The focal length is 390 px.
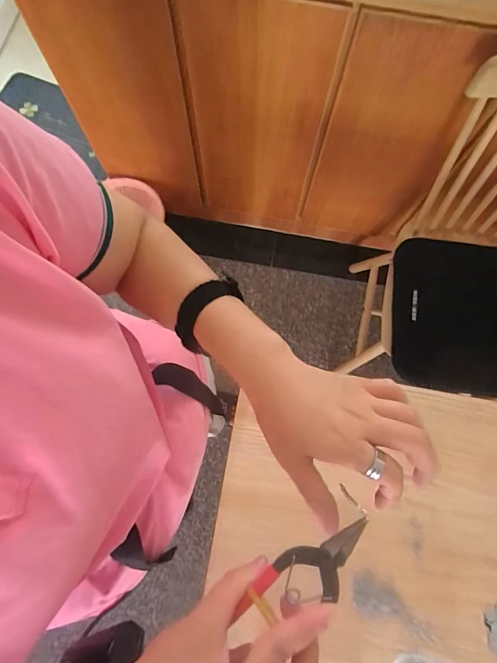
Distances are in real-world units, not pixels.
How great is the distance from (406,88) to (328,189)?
0.415 metres

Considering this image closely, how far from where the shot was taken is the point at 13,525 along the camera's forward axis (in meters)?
0.228

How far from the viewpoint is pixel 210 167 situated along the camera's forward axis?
4.081 feet

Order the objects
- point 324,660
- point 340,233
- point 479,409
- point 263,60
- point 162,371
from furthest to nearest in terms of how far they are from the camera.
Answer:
point 340,233 > point 263,60 > point 479,409 > point 324,660 > point 162,371

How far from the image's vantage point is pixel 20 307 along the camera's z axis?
0.705ft

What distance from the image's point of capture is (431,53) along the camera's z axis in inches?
28.05

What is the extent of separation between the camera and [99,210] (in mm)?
290

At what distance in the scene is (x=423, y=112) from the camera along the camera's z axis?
856 mm

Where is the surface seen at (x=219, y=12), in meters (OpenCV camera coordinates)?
(-0.055, -0.612, 0.721)

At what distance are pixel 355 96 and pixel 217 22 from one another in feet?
1.085

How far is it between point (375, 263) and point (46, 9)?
109.3 centimetres

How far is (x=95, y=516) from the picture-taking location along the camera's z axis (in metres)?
0.291

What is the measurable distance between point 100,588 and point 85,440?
222 millimetres

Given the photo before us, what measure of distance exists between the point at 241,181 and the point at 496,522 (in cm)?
110.7

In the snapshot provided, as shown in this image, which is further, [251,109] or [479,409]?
[251,109]

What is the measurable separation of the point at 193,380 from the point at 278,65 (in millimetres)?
729

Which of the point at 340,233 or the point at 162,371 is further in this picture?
the point at 340,233

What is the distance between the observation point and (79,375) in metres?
0.255

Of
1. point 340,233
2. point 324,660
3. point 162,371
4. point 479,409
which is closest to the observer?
point 162,371

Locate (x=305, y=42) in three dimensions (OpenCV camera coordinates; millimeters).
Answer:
(112, -578, 752)

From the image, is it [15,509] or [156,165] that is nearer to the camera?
[15,509]

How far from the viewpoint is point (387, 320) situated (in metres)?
1.250

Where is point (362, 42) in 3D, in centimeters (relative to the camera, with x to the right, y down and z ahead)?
(21.8, -55.8, 72.5)
